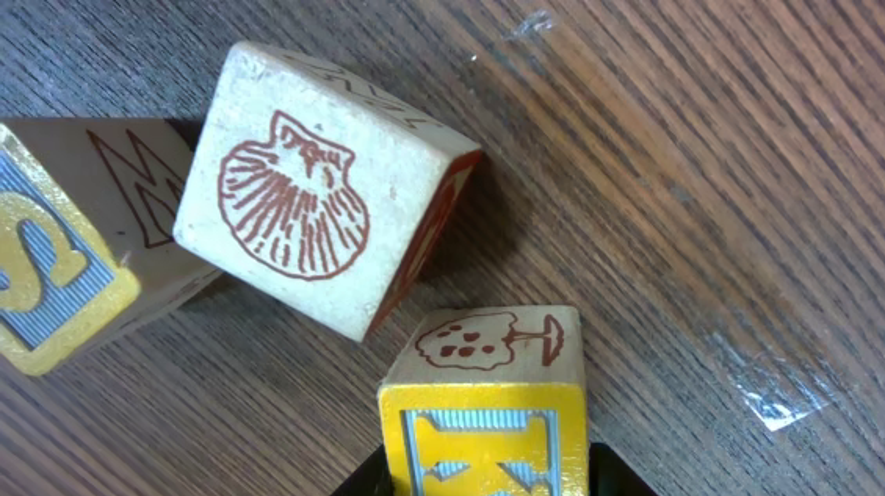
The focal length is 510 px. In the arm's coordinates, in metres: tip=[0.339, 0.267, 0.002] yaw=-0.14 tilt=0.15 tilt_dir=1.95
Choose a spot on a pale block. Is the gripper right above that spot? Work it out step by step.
Pale block: at (481, 391)
Spot straight below the gripper: (495, 466)
Offset right in the picture ≈ -0.001 m
Offset up in the picture ≈ 0.025 m
Picture right, in the arm's axes = (cos(yaw), sin(yaw)) = (cos(-0.14), sin(-0.14)) = (0.990, -0.140)
Picture up, in the arm's axes = (-sin(yaw), cos(yaw)) = (0.140, 0.990)
Move = offset right · picture right + offset up · picture up = -0.001 · (0.990, -0.140) + 0.025 · (0.140, 0.990) = (0.003, 0.025) m
Target = tip + move = (0.339, 0.267) + (0.003, 0.025) = (0.342, 0.292) m
Length of the move = √(0.003² + 0.025²) = 0.025 m
Lined up (within 0.02 m)? 0.025 ≥ 0.02, so no
